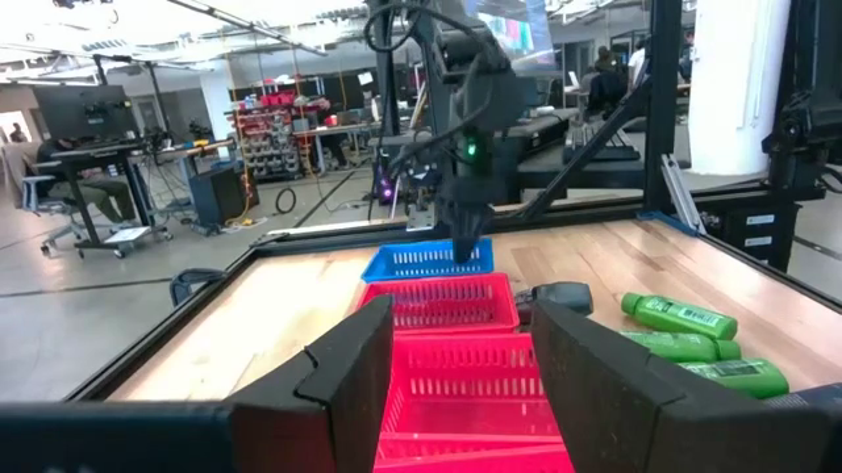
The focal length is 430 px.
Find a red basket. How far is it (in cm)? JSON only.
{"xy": [463, 304], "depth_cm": 51.2}
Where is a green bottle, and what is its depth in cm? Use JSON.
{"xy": [665, 314], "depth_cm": 44.0}
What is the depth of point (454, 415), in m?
0.39
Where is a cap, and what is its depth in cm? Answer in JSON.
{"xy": [629, 300], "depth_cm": 49.5}
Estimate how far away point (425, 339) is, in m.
0.39
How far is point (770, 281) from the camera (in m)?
0.54
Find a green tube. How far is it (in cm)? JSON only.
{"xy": [679, 347], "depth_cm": 39.0}
